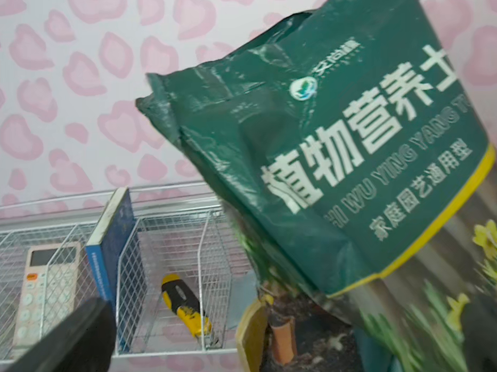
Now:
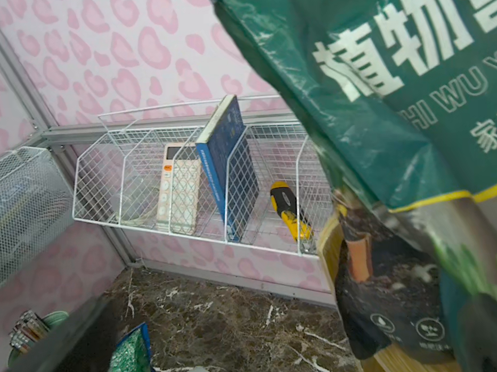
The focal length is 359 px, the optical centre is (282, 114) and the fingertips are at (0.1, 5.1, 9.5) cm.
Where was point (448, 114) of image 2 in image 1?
[354, 214]
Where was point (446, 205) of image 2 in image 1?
[365, 286]
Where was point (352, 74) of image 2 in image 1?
[290, 191]
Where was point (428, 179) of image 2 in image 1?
[351, 268]
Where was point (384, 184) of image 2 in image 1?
[323, 276]
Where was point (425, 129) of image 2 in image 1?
[341, 227]
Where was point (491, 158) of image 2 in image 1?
[385, 245]
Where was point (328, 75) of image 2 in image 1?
[274, 193]
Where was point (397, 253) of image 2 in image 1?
[315, 329]
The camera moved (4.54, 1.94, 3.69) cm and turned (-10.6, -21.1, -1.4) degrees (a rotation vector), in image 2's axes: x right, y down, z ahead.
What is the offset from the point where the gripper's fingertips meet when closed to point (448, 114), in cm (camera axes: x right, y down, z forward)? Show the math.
Same point in image 1: (354, 214)
Lens distortion: small
With the camera's turn undone = (354, 214) rotated by (10.6, 21.1, 1.4) degrees = (502, 158)
Shift in x = 502 - 448 = 54 px
Pixels from centre = 502 - 282 = 220 px
Depth = (focal length × move right - pixels from centre × move ahead) / shift = (359 × 4.54 - 220 × 3.69) / 54 = (1629.86 - 811.8) / 54 = 818.06 / 54 = 15.1 cm
Right of the camera = (x - centre x) × depth / focal length = (448 - 282) × 15.1 / 359 = 7.0 cm
Down from the camera = (y - centre y) × depth / focal length = (114 - 114) × 15.1 / 359 = 0.0 cm
Offset = (right, down, depth) - fingertips = (7.0, 0.0, 15.1) - (0.1, 5.1, 9.5) = (6.9, -5.1, 5.6) cm
Between the fingers? no
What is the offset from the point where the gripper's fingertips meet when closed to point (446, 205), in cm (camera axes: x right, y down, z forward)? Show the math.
Same point in image 1: (365, 286)
Lens distortion: small
With the camera's turn undone = (365, 286) rotated by (10.6, 21.1, 1.4) degrees = (508, 234)
Shift in x = 508 - 446 = 62 px
Pixels from centre = 508 - 282 = 226 px
Depth = (focal length × move right - pixels from centre × move ahead) / shift = (359 × 4.54 - 226 × 3.69) / 62 = (1629.86 - 833.94) / 62 = 795.92 / 62 = 12.8 cm
Right of the camera ≈ 5.9 cm
Down from the camera ≈ 3.1 cm
Offset = (right, down, depth) - fingertips = (5.9, 3.1, 12.8) - (0.1, 5.1, 9.5) = (5.8, -2.0, 3.3) cm
Between the fingers? no
